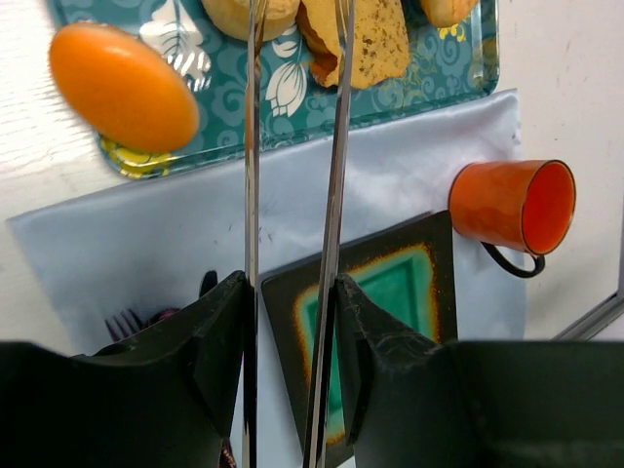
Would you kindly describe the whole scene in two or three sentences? A gripper with two long, shiny fingers reaches across a pale cloth towards a teal floral tray holding orange and tan food-like items. On the cloth are a square dish with a dark rim and green centre, some dark utensils, and an orange mug with a black handle. Everything rests on a light-coloured surface.
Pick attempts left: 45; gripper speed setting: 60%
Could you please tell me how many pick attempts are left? There are 45 pick attempts left.
How far does the camera sit from the surface at [115, 355] in millimeters? No need to be exact. 70 millimeters
Which is the more distant of the surface at [540, 20] and the slice near [375, 40]? the surface at [540, 20]
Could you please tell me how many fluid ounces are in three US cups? Three US cups contain 24 US fluid ounces.
Estimate depth: the surface at [264, 348]. Give it in millimeters. No need to be exact. 321 millimeters
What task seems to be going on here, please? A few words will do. Handling food items on a tray
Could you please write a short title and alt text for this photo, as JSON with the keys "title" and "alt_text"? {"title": "Gripper Over a Table Setting", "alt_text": "A gripper with two long metal fingers reaches over a pale cloth and a patterned tray on a light surface."}
